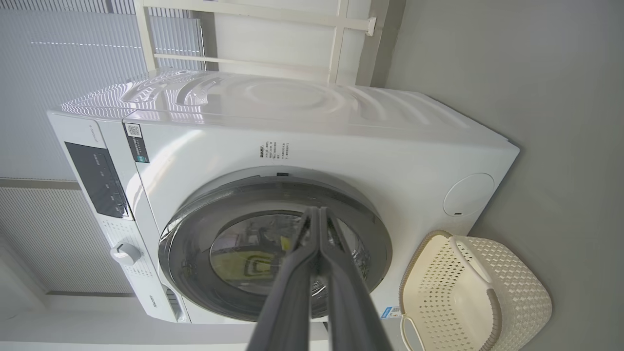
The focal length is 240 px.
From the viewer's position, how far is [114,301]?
64.04 inches

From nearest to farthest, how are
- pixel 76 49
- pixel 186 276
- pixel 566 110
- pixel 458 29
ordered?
1. pixel 566 110
2. pixel 186 276
3. pixel 458 29
4. pixel 76 49

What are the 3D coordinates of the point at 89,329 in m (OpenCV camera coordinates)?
(-1.411, 0.964, 1.442)

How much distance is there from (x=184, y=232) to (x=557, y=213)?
622 mm

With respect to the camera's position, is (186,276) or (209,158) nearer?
(209,158)

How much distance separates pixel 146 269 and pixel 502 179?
2.523 feet

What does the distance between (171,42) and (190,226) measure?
1005 millimetres

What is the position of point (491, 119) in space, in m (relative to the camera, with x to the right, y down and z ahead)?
(0.396, -0.129, 0.508)

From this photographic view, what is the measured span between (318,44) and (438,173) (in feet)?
3.074

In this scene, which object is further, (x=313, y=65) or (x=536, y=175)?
(x=313, y=65)

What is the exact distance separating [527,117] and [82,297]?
253.9 cm

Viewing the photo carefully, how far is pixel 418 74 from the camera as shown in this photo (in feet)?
2.637

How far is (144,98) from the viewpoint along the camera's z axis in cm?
40.4

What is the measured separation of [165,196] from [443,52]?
786 mm

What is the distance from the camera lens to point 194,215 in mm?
373

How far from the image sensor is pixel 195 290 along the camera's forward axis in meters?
0.497

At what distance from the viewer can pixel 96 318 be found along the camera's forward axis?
1.510 m

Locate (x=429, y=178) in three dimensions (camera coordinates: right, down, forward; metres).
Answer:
(0.214, 0.001, 0.424)

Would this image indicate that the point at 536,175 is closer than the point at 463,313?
Yes

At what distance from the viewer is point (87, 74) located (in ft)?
3.363

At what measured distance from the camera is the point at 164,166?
36.8cm

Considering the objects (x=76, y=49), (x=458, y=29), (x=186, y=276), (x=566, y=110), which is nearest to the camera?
(x=566, y=110)

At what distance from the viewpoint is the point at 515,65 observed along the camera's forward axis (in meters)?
0.451
